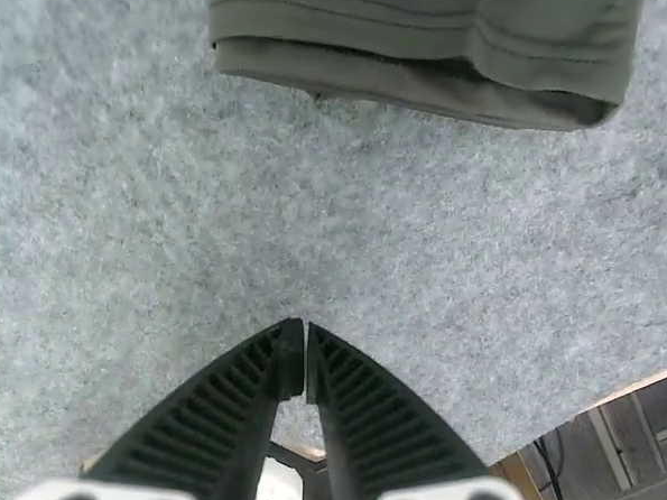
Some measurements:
> Relative to the camera, is the dark shirt seen at (418, 28) nearer than the bare grey table seen at (138, 209)?
1. No 2. Yes
2. Yes
> Please determine how far apart the dark shirt seen at (418, 28) and the bare grey table seen at (138, 209) are.
1. 0.624 metres 2. 0.140 metres 3. 1.316 metres 4. 0.296 metres
2. 0.140 metres
> How far back from the lens is the surface at (472, 233)?
1. 0.227 metres 2. 0.459 metres 3. 0.113 metres
1. 0.227 metres
> how far between the surface at (198, 364) and the surface at (283, 363)
1. 0.142 metres 2. 0.075 metres
1. 0.142 metres
> Checking: how far is the surface at (63, 132) from my camera right now?
1. 0.117 metres 2. 0.216 metres 3. 0.399 metres
2. 0.216 metres
> From the camera, how far is the surface at (283, 363)?
1. 0.263 metres 2. 0.122 metres 3. 0.057 metres
2. 0.122 metres
